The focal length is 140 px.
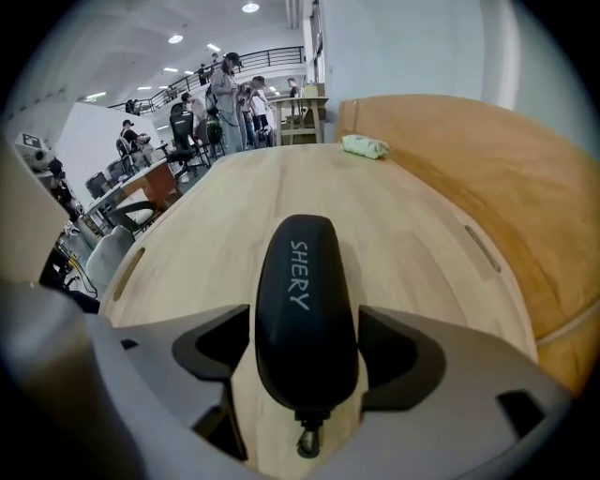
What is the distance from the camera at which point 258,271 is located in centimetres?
16.5

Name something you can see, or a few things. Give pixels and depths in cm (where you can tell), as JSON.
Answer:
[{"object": "glasses case", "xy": [305, 301]}, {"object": "small pale green packet", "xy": [366, 147], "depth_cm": 41.5}]

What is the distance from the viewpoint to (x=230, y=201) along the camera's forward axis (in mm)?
283

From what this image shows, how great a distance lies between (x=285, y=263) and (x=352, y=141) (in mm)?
534

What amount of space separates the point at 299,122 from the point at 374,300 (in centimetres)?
230.5

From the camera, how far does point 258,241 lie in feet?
0.65

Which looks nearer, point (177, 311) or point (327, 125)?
point (177, 311)

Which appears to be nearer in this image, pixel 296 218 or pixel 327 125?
pixel 296 218

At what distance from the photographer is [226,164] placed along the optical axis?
0.48 m

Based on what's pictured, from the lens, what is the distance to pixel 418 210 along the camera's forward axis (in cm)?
22.7

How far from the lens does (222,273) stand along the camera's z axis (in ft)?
0.54

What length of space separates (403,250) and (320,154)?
446 mm

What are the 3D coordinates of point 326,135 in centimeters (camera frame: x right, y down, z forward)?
(25.2, -94.6, 116.4)

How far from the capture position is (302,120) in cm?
156.9

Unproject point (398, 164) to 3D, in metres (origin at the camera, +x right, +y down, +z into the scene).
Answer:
(0.345, -0.248, 0.404)

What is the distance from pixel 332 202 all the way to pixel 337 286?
17.9 cm

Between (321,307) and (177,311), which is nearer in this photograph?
(321,307)

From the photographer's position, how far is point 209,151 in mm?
1905
